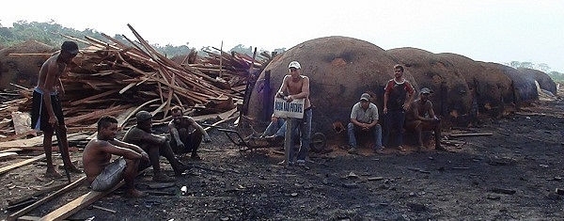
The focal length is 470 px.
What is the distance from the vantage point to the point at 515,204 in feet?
18.4

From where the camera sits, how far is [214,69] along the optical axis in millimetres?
14773

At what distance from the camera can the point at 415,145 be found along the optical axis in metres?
9.40

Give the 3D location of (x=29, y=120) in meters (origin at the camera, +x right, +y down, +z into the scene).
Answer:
(-5.45, 0.22, 10.20)

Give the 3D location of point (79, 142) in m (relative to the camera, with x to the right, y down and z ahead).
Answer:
(-3.75, 0.59, 8.74)

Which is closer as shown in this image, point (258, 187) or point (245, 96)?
point (258, 187)

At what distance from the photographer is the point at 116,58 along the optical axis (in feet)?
37.2

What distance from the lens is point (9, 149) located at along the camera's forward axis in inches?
310

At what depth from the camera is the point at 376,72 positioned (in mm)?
9328

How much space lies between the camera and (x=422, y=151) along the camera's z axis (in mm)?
8984

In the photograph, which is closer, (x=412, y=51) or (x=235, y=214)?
(x=235, y=214)

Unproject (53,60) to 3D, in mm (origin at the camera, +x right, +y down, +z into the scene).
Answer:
(-2821, -614, 5824)

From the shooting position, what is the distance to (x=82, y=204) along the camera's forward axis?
5066mm

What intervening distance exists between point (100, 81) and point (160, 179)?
603 cm

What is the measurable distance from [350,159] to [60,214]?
189 inches

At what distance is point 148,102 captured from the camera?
11.1 m

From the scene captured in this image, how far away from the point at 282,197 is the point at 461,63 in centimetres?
1101

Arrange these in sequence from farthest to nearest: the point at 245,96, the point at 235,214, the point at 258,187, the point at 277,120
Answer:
1. the point at 245,96
2. the point at 277,120
3. the point at 258,187
4. the point at 235,214

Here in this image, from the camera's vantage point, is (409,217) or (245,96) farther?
(245,96)

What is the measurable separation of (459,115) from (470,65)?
3.32m

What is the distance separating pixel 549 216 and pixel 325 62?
512cm

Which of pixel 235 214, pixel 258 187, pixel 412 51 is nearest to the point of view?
pixel 235 214

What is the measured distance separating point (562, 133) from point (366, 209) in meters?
9.78
